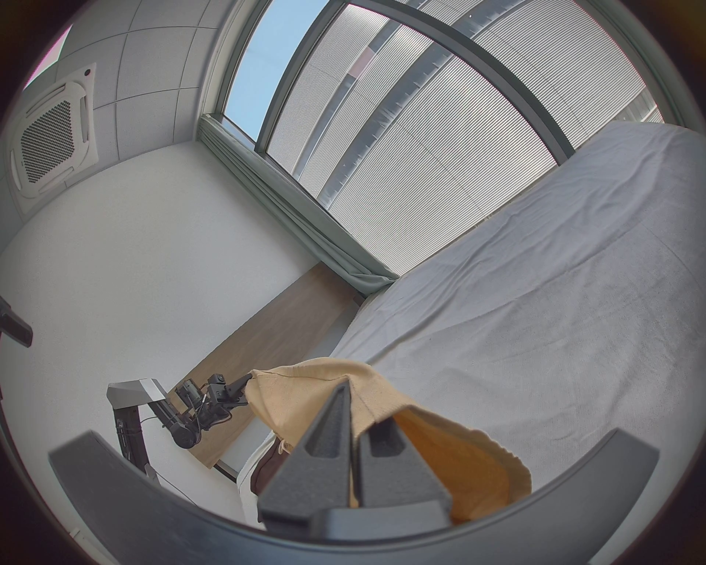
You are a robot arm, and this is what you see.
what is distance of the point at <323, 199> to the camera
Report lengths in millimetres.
1345 millimetres.
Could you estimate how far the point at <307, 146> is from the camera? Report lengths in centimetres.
118.6 centimetres.
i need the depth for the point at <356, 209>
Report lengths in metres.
1.267 metres.
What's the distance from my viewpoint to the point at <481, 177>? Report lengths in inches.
32.6 inches.
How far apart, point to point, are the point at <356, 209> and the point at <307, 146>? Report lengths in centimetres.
60.7 centimetres.
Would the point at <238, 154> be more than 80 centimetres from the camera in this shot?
Yes.
